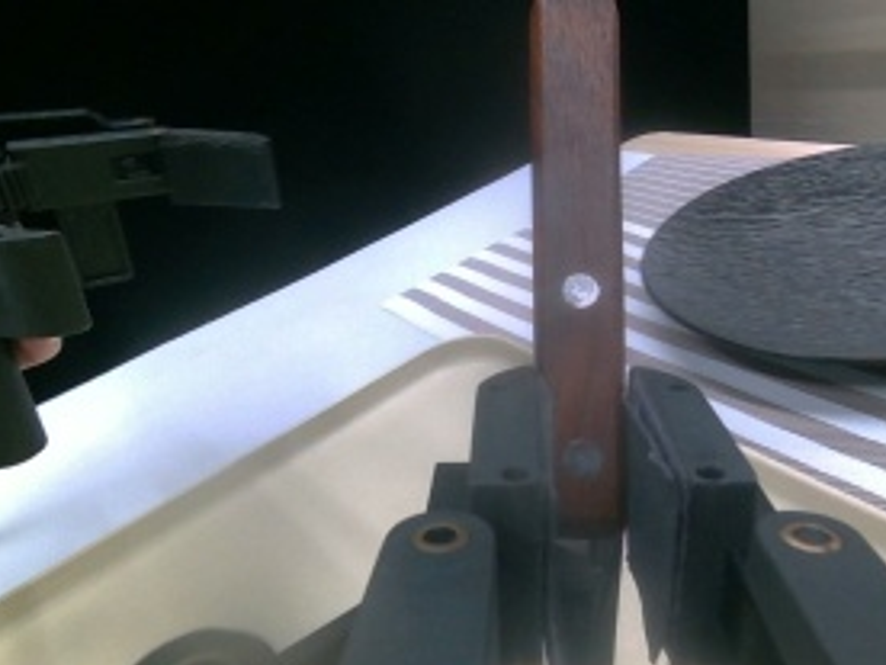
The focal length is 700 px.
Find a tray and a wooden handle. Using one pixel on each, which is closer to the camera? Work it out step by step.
Tray: at (248, 557), depth ≈ 26.8 cm
Wooden handle: at (582, 265), depth ≈ 9.2 cm
Depths: 9.2 < 26.8
Answer: wooden handle
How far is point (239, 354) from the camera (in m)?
0.429
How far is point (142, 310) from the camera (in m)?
0.779
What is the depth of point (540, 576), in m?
0.076
